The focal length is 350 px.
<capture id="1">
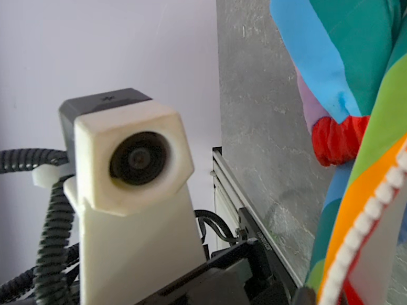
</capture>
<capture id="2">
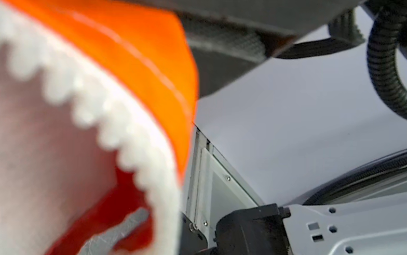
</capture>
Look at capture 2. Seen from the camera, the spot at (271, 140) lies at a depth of 697 mm.
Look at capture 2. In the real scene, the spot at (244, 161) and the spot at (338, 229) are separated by 373 mm, point to point.
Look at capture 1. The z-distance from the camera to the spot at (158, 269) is 170 mm.
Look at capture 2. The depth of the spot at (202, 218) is 550 mm.
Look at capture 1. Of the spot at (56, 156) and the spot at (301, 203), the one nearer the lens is the spot at (56, 156).
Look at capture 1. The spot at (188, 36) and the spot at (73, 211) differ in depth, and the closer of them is the spot at (73, 211).
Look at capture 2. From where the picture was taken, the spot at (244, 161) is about 728 mm away.
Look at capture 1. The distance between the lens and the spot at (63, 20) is 651 mm.
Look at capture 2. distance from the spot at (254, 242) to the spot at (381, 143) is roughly 404 mm
